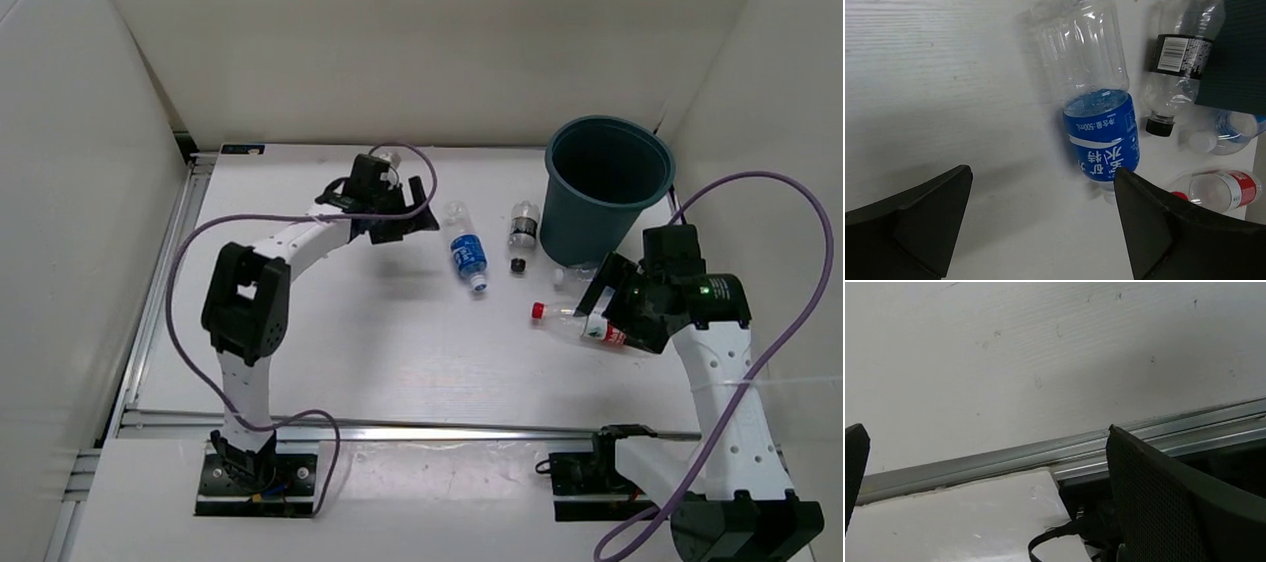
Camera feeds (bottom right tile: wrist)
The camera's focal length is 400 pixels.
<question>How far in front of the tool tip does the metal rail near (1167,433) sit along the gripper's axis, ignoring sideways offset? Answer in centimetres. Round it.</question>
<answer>10cm</answer>
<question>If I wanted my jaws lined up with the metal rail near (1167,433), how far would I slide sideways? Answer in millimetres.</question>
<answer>140mm right</answer>
